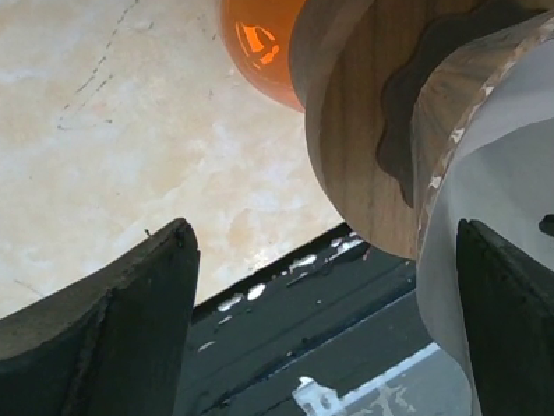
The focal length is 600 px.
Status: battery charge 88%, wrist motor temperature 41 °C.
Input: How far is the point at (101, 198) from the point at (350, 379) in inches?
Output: 8 inches
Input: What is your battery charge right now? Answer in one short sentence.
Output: My battery charge is 88%.
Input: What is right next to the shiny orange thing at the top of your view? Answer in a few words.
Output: A curved, wood-patterned piece
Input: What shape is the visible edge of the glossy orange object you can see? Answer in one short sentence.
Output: Its visible edge is rounded.
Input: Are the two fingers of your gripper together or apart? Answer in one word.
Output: Apart
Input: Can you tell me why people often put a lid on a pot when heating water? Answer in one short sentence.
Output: A lid keeps the heat in, so the water boils sooner.
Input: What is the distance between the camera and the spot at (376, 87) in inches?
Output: 6 inches
